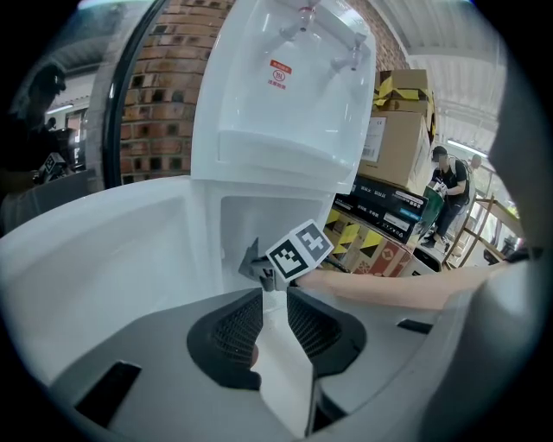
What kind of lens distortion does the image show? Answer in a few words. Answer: Strong fisheye distortion
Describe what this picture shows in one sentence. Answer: A fisheye view shows a gripper with black ribbed jaws in front of a glossy white fixture, with a black-and-white marker, stacked cardboard boxes, a brick wall and people in the background.
Tell me how far into the scene the point at (251, 220) sits, measured from the camera. In inches, please. No need to be exact. Answer: Around 15 inches.
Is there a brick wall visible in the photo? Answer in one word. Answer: Yes
